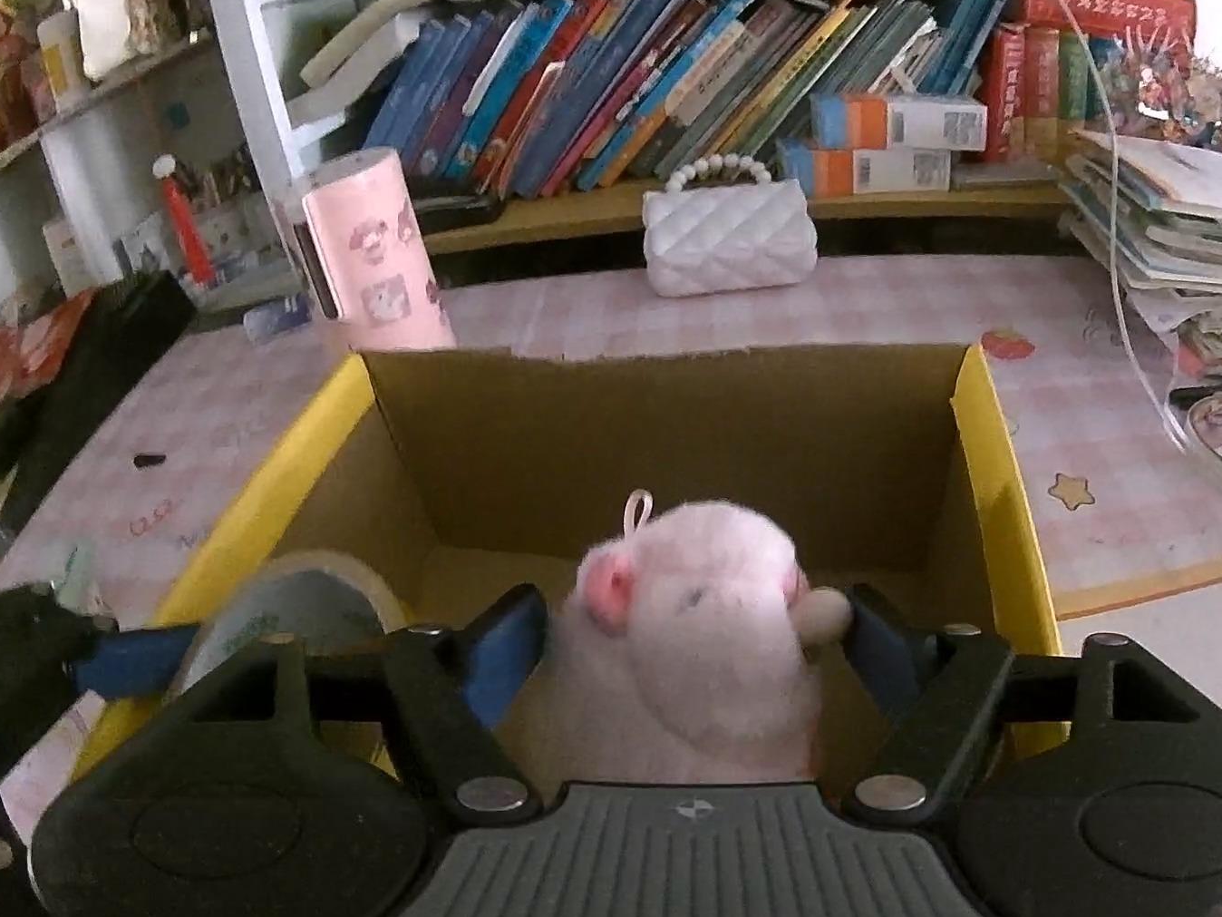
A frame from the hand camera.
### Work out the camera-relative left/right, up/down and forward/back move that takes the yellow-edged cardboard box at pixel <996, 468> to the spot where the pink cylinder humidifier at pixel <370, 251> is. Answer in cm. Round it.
27 cm to the left / 12 cm up / 18 cm forward.

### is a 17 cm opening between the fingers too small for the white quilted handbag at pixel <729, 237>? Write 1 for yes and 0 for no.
0

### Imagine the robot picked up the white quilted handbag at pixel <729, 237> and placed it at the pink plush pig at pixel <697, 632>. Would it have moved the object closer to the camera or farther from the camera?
Closer.

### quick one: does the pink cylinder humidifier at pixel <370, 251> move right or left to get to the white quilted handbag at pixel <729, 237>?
Right.

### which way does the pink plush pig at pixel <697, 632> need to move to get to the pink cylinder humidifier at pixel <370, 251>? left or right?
Left.

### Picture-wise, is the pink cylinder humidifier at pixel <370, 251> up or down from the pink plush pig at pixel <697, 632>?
Up.

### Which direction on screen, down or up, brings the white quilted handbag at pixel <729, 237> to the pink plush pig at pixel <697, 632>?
Down.

